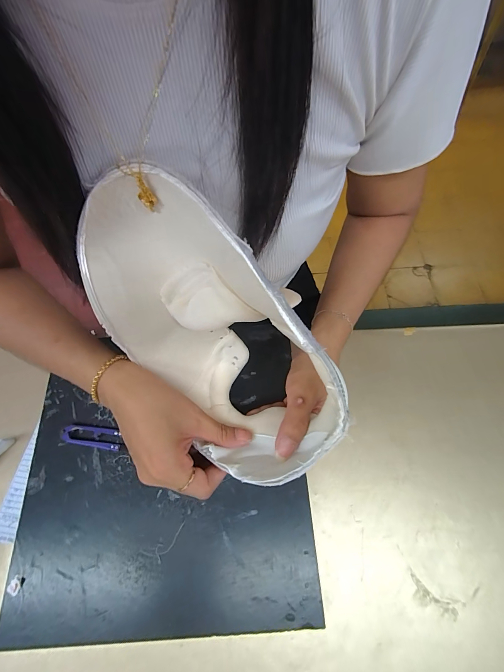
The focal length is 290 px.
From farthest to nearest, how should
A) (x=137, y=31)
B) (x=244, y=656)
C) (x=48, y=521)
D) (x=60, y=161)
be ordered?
(x=48, y=521) → (x=244, y=656) → (x=60, y=161) → (x=137, y=31)

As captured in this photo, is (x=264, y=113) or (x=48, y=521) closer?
(x=264, y=113)

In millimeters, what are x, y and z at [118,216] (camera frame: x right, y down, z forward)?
(-90, -81, 193)

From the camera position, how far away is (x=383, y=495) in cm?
30.9

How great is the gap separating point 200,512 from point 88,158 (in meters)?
0.316

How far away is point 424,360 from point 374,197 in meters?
0.209

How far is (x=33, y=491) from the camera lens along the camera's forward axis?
30.6 centimetres

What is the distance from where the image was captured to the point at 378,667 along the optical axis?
259 mm

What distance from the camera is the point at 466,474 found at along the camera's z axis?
1.026ft

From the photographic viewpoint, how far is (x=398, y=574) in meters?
0.284

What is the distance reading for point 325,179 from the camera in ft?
0.691

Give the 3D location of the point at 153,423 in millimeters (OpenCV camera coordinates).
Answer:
(-79, 70, 228)

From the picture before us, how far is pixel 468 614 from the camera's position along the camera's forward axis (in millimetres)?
270

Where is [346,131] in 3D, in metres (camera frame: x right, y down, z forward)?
(0.062, -0.133, 0.186)

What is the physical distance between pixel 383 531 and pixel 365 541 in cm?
2.2

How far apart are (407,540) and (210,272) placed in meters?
0.332

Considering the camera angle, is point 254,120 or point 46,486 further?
point 46,486

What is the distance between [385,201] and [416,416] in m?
0.242

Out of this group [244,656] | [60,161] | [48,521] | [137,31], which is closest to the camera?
[137,31]

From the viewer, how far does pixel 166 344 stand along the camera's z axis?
0.863 feet

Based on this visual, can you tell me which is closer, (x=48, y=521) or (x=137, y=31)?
(x=137, y=31)

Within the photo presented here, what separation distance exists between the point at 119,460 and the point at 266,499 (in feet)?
0.548

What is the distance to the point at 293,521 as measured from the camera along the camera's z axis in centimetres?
28.7
